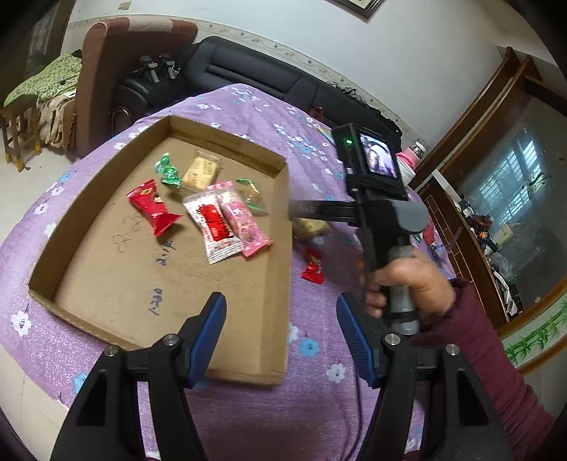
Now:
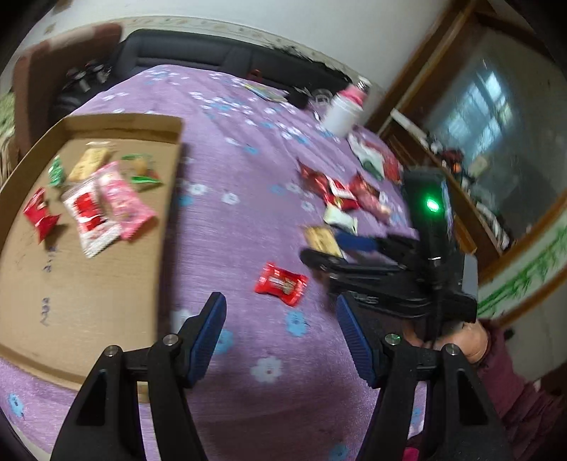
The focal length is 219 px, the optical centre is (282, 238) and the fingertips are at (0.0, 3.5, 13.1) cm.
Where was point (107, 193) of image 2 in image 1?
[231, 211]
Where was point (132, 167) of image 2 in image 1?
[243, 191]
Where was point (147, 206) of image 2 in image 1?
[263, 233]
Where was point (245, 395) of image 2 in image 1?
[321, 389]
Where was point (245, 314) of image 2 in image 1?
[326, 331]
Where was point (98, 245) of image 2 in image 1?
[220, 255]
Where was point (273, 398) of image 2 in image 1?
[336, 394]
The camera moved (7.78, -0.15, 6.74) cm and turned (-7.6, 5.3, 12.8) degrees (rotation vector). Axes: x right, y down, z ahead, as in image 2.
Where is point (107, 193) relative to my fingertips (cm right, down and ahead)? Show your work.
Same point in image 1: (231, 211)
Lens distortion: too large to triangulate
Estimated depth ~ 15.1 cm
Right of the camera ~ -16.2 cm
Down from the camera ~ -4.2 cm
From the fingertips = (right, down, depth) - fingertips = (-16.2, -4.2, 15.1) - (0.0, 3.5, 13.1) = (-16.2, -7.7, 2.0) cm
Between the fingers? no
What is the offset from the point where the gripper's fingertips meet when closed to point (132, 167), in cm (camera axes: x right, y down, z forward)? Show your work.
Same point in image 1: (243, 191)
Lens distortion: too large to triangulate
Estimated depth ~ 18.5 cm
Right of the camera ~ -16.1 cm
Down from the camera ~ -7.6 cm
From the fingertips = (right, down, depth) - fingertips = (-16.1, -7.6, 18.5) - (0.0, 3.5, 13.1) = (-16.1, -11.1, 5.4) cm
Between the fingers? no
